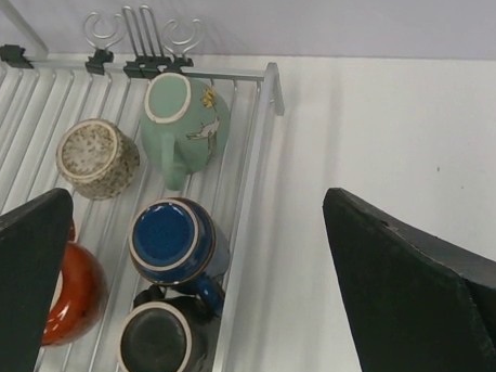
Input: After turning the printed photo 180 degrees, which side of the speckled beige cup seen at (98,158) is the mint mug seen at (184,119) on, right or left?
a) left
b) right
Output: a
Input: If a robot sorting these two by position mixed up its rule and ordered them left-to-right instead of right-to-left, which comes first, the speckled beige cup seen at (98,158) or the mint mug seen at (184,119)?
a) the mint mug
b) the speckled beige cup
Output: b
